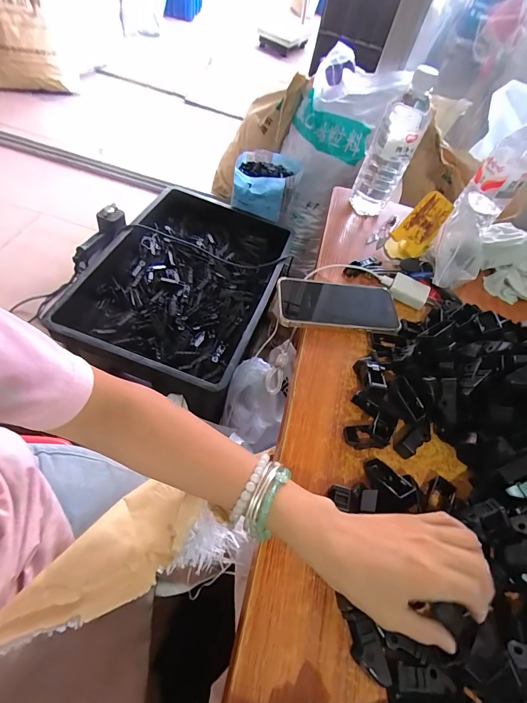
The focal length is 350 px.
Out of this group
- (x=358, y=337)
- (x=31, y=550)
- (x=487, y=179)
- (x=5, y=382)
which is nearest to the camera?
(x=5, y=382)

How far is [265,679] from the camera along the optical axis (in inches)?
10.29

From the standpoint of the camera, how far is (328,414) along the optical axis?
395 mm

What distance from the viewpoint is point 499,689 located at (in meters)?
0.272

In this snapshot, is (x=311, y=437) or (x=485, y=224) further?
(x=485, y=224)

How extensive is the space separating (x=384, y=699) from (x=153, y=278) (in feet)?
2.807

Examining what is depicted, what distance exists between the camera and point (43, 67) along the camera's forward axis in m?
1.627

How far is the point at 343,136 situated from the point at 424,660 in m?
1.139

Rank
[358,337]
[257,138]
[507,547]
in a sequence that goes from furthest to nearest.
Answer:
[257,138], [358,337], [507,547]

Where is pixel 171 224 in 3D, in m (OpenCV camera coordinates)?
(-0.268, -0.369, 1.030)

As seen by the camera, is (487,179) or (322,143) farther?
(322,143)

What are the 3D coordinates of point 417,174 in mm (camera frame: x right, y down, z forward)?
(492, -567, 1133)

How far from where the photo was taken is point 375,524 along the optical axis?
0.271 m

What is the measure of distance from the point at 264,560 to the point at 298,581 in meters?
0.033

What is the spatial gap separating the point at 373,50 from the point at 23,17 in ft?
5.535

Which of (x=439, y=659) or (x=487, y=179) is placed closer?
(x=439, y=659)

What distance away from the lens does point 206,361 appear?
0.810 metres

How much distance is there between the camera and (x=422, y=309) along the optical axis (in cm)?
51.0

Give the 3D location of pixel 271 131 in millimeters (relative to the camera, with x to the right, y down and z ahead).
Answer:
(27, -713, 1148)

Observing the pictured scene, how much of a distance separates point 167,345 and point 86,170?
124.3cm

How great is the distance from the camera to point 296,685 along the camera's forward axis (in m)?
0.262

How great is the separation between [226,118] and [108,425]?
2.286 meters

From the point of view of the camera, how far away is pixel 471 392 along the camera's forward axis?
365 mm
